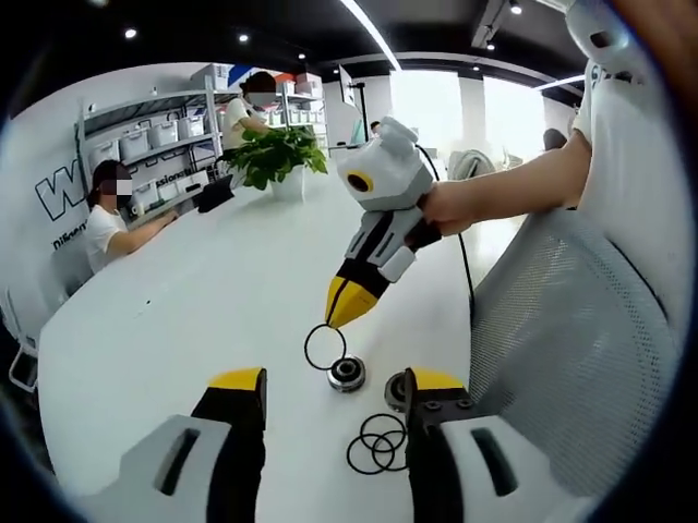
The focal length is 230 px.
Question: Depth ordering question: the point at column 221, row 296 in front of the wheel at column 347, row 374 relative to the camera? Return a boolean.
Answer: false

Question: How far does the camera sit from the point at column 176, row 388 (mm)? Digits only.
Answer: 214

Question: Distance from the wheel at column 347, row 374 to the point at column 211, row 117 (mm)? Digits only.
Answer: 2743

Question: For this image, is the point at column 378, row 319 less than 650mm away from the camera? Return a boolean.
Answer: true

